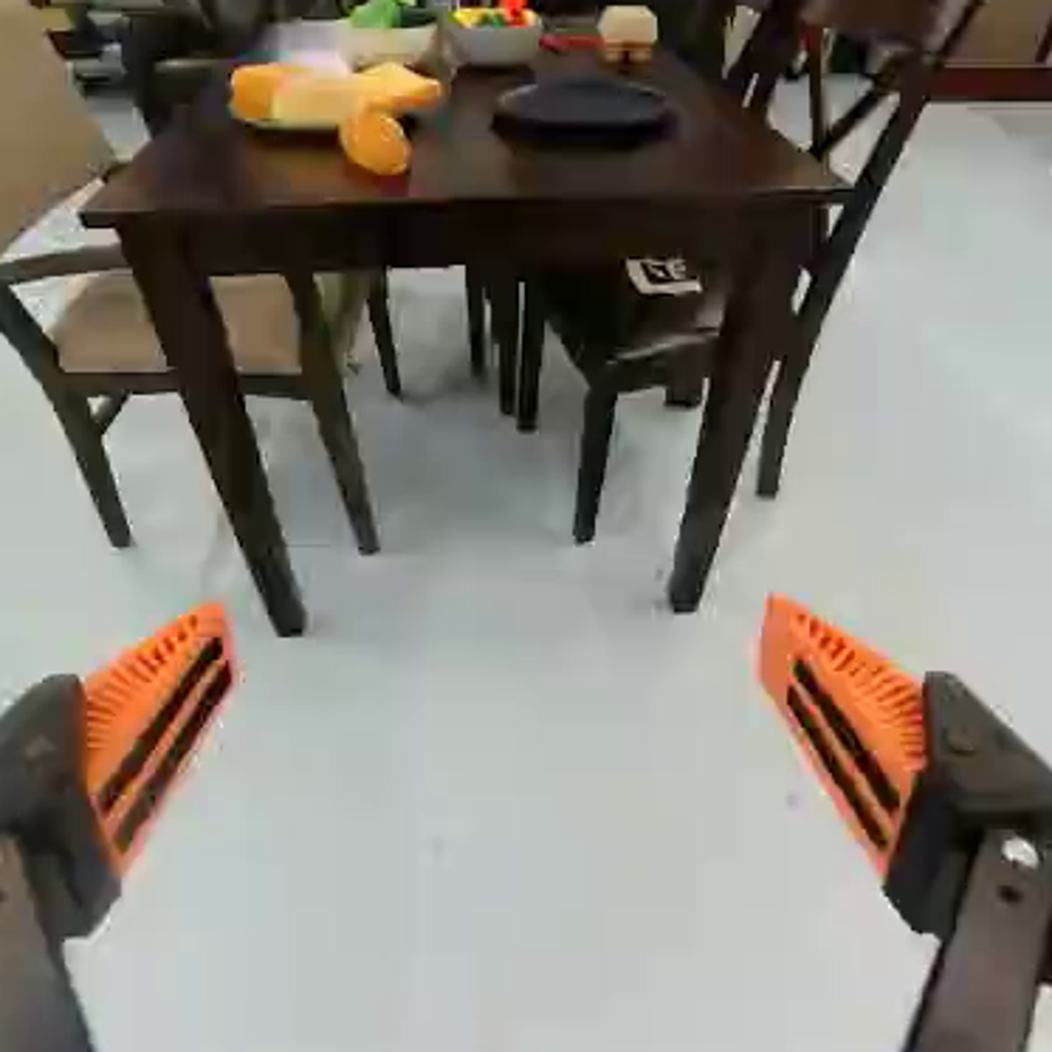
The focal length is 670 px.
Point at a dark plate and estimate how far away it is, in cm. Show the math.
Pixel: (579, 105)
Endpoints: (497, 109), (672, 109)
Size in pixels = 672 − 497 = 175 px
Real size ≈ 23.4 cm
Depth = focal length × real size / size in pixels = 670 × 23.4 / 175 = 89.6 cm
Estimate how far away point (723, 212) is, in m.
0.71
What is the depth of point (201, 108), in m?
0.95
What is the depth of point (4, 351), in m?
1.92
